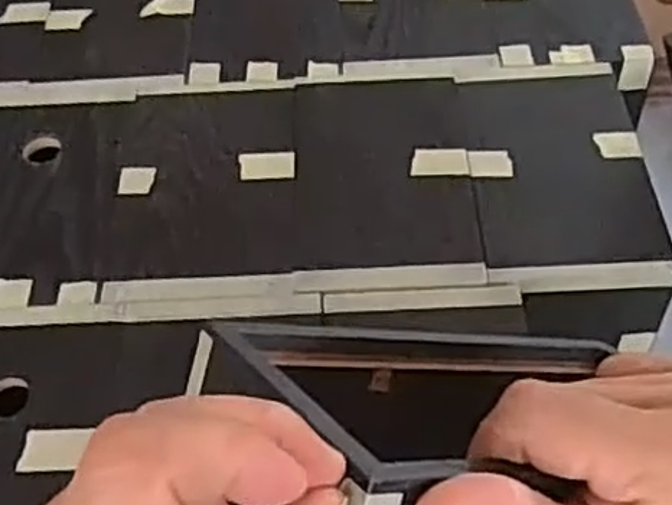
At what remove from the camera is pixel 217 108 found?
76.4cm

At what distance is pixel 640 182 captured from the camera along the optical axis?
0.69 metres

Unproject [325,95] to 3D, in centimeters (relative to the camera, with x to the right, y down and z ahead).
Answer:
(-0.9, -13.2, 76.7)

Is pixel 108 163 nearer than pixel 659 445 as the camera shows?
No

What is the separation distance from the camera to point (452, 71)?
782mm

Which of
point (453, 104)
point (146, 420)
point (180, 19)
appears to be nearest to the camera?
point (146, 420)

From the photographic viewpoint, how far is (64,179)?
0.72 meters

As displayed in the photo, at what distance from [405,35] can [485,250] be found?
24.6 centimetres

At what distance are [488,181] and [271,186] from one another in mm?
166

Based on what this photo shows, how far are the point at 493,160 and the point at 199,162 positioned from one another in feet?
0.76

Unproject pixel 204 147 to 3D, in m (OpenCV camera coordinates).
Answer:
(-0.106, -0.084, 0.738)

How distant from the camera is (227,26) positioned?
836mm

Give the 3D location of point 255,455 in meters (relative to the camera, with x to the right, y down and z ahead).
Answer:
(-0.018, 0.046, 0.219)

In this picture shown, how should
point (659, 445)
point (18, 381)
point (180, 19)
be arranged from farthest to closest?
1. point (180, 19)
2. point (18, 381)
3. point (659, 445)

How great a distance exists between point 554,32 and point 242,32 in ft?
0.92

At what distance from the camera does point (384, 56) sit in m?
0.80

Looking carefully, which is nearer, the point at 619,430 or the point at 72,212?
the point at 619,430

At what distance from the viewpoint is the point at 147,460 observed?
0.20 metres

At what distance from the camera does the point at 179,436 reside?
20.3 centimetres

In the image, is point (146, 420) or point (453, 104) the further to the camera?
point (453, 104)

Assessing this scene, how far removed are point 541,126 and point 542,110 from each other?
1.9 centimetres

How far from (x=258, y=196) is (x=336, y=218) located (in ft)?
0.21

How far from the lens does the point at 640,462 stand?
26.1cm
